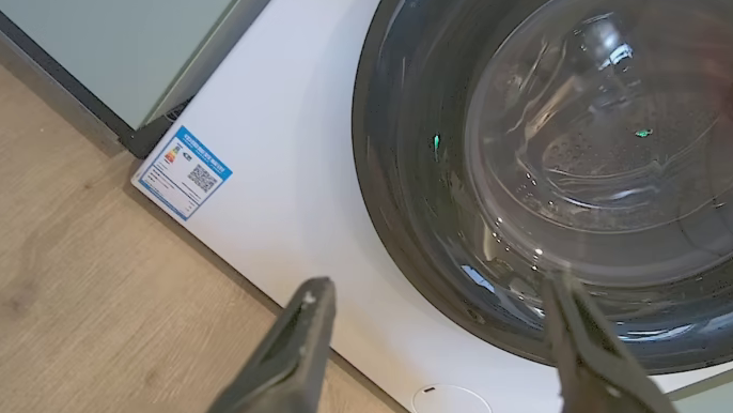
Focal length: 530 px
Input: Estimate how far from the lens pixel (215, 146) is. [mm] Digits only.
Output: 577
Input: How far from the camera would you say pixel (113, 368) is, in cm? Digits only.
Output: 55.8
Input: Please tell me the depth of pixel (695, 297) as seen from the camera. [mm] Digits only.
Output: 462
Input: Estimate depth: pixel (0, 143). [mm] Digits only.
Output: 618
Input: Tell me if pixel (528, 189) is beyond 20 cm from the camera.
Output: Yes.
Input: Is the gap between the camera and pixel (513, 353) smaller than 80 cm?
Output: Yes.
